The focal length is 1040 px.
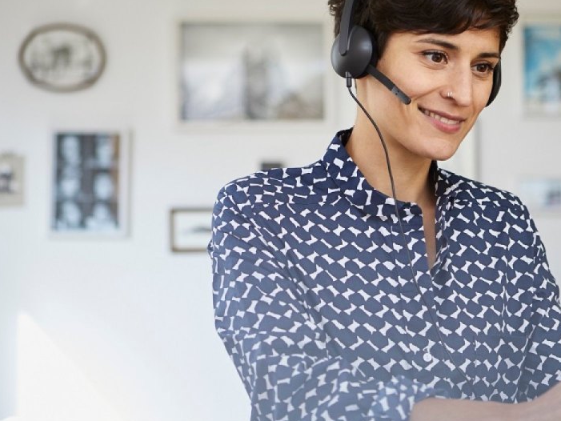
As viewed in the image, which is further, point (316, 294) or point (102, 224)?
point (102, 224)

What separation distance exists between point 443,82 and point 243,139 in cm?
325

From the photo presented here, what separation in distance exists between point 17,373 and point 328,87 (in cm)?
185

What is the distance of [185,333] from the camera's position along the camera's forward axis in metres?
4.62

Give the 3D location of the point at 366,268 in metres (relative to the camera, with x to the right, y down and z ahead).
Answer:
(0.12, 0.08, 1.43)

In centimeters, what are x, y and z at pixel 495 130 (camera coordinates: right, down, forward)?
(97, -36, 463)

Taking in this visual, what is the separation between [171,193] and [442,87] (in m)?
3.29

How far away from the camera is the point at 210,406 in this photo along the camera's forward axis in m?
4.61

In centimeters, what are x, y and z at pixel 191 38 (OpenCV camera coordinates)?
(-40, -78, 469)

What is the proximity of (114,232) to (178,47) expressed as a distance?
34.2 inches

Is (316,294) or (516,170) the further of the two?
(516,170)

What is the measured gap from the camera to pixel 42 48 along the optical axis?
471 centimetres

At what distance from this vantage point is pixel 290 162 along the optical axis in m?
4.63

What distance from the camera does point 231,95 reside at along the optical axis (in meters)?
4.67

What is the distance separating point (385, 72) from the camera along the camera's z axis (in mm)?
1504

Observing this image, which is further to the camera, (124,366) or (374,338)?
(124,366)

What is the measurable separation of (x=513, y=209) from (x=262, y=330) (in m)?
0.59

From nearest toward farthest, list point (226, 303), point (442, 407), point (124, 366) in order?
point (442, 407), point (226, 303), point (124, 366)

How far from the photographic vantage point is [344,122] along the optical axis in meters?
4.63

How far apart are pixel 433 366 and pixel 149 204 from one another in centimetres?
339

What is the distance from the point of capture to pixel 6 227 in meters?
4.67

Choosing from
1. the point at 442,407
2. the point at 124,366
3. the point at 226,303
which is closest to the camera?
the point at 442,407

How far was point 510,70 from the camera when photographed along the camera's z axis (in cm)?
466
